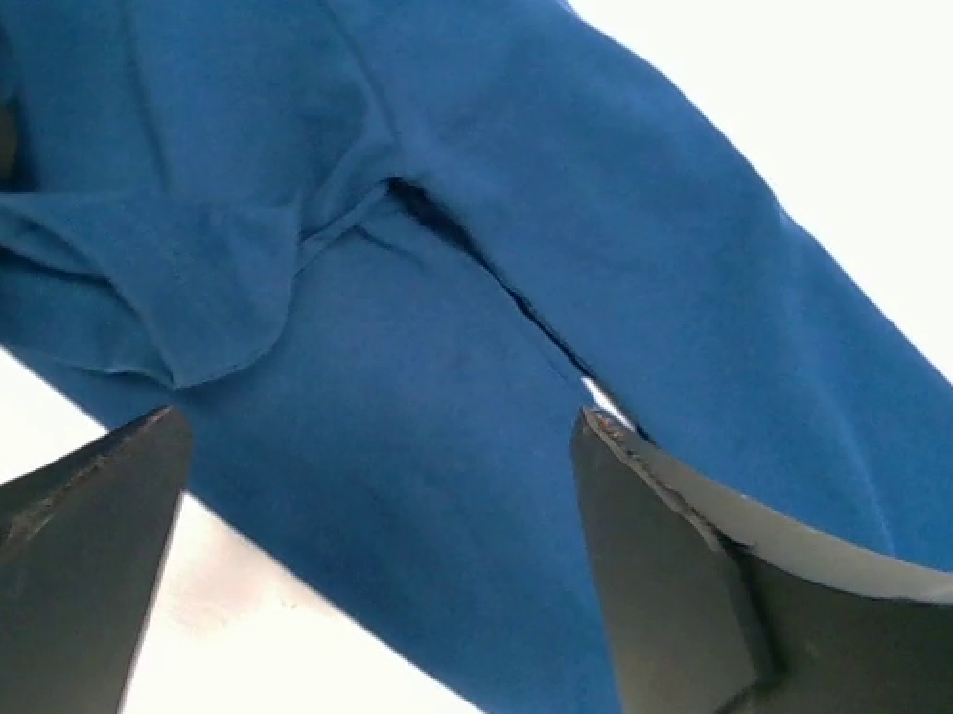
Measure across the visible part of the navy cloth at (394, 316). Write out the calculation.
Real span: about 19.8 cm
Edge pixels: (239, 527), (602, 34)
Span in the image = sqrt((602 - 239)^2 + (527 - 34)^2) = 612 px
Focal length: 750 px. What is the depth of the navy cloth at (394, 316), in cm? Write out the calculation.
Depth = focal length * real span / span in the image = 750 * 19.8 / 612 = 24.3 cm
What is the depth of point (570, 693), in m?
0.257
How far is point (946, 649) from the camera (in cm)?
4.8
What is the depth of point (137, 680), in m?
0.253
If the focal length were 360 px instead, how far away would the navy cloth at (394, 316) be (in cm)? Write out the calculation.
Depth = focal length * real span / span in the image = 360 * 19.8 / 612 = 11.6 cm
